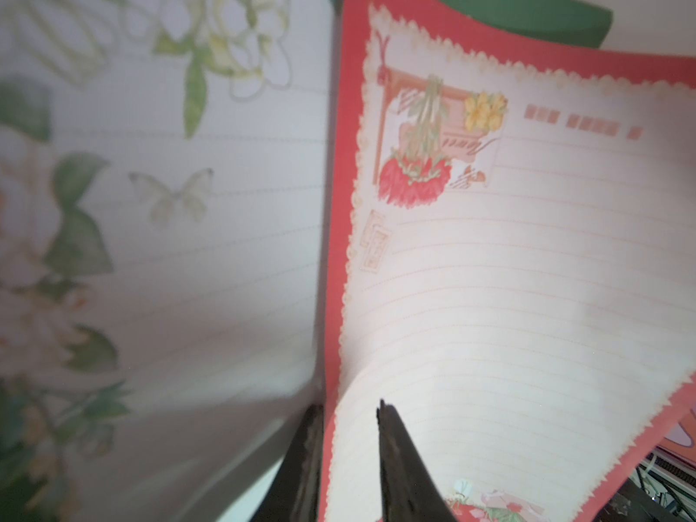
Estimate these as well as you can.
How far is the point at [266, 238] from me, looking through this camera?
64 mm
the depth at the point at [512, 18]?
78 mm
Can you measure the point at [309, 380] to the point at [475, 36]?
102 mm
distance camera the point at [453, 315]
119 mm
